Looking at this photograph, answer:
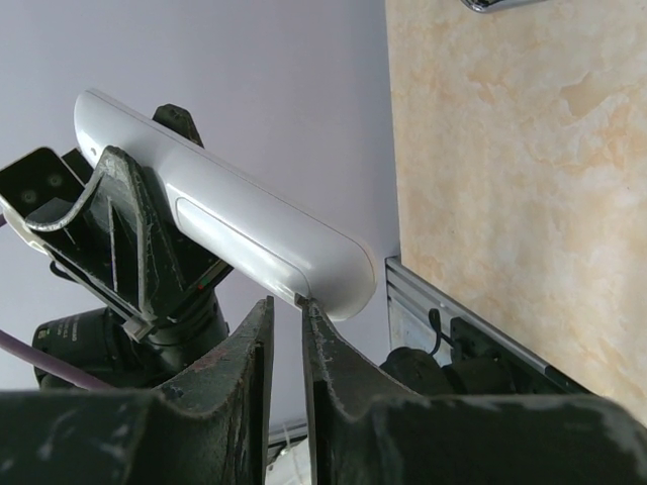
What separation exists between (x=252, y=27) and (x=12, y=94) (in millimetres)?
323

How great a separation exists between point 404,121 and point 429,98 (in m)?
0.069

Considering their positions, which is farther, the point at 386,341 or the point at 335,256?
the point at 386,341

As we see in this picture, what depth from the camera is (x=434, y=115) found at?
533mm

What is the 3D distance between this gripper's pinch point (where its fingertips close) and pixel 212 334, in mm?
158

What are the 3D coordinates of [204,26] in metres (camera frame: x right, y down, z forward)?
(-0.160, -0.291, 0.578)

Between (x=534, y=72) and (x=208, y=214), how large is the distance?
0.338 m

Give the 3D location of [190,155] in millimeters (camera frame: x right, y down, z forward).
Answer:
(-48, -32, 156)

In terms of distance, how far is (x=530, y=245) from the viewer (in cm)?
42.1

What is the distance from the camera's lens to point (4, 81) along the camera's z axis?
0.525 metres

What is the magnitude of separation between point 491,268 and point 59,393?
495mm

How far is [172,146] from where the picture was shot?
0.517 feet

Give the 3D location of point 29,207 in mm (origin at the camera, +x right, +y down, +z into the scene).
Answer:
(-176, -21, 250)

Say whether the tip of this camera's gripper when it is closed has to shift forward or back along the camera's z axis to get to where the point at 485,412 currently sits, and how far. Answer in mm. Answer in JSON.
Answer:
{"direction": "back", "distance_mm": 114}

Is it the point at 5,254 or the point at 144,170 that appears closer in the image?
the point at 144,170

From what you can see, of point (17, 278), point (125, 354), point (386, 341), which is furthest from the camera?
point (386, 341)

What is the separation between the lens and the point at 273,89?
2.056 feet

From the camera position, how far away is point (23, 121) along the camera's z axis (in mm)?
543

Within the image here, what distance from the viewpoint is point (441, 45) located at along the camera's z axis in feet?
1.613

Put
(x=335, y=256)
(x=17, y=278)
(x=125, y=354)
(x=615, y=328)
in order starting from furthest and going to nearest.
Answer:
(x=17, y=278)
(x=615, y=328)
(x=125, y=354)
(x=335, y=256)

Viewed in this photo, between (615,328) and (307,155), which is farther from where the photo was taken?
(307,155)

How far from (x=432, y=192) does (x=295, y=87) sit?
0.249 m

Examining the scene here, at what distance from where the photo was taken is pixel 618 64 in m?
0.306

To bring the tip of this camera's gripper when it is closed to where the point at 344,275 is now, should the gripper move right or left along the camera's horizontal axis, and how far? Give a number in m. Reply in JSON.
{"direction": "right", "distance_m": 0.019}

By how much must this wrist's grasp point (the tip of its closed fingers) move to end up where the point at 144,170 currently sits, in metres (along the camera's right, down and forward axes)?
(-0.055, -0.049, 0.012)

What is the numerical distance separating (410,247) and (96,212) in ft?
1.735

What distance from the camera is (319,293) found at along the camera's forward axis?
145 millimetres
